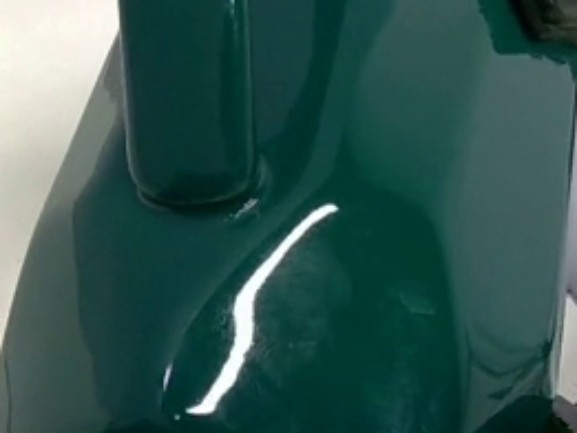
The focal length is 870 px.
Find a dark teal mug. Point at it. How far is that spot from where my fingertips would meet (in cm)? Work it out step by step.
Where the fingertips would meet: at (289, 389), depth: about 14.9 cm
Dark teal mug: at (275, 389), depth: about 9.7 cm
Ahead = object depth - fingertip depth = 9.7 - 14.9 = -5.2 cm
Right of the fingertips: about 0.0 cm
Down from the fingertips: about -0.6 cm
Total distance = sqrt(ahead^2 + right^2 + down^2) = sqrt((-5.2)^2 + 0.0^2 + (-0.6)^2) = 5.2 cm
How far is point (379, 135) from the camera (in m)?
0.110
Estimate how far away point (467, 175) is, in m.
0.114
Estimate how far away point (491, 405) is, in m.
0.110
